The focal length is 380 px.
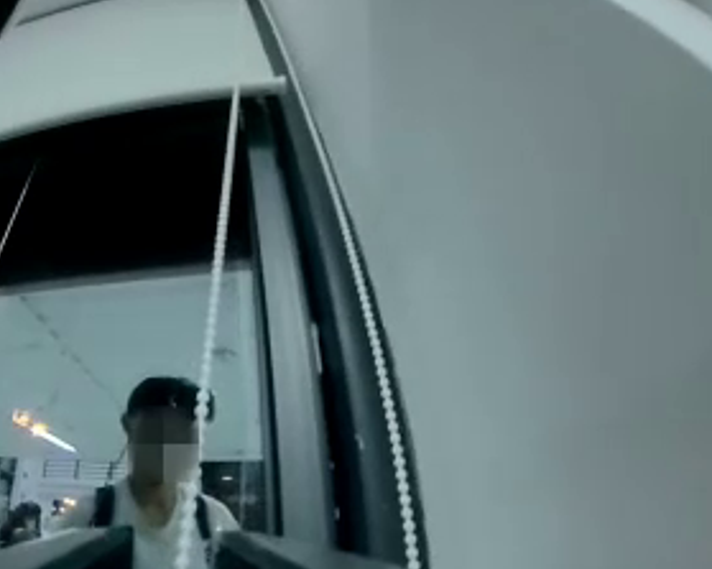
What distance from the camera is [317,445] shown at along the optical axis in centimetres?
26.4

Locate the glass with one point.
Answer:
(37, 427)

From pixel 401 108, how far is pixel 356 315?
0.14m

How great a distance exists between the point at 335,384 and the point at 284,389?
3.9cm

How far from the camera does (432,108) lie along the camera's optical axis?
20.4cm

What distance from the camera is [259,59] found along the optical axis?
514 millimetres

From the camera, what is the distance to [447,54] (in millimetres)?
179

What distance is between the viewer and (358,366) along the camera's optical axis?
0.27m

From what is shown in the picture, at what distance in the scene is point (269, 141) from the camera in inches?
18.24

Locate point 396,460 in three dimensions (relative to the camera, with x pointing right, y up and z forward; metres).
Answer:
(0.030, -0.105, 0.235)

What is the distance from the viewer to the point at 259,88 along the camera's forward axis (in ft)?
1.54

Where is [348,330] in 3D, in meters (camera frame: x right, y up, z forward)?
(-0.005, -0.032, 0.284)

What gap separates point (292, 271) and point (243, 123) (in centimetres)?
25.0

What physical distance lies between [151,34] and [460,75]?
0.66 metres

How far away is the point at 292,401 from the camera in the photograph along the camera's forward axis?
0.28 meters
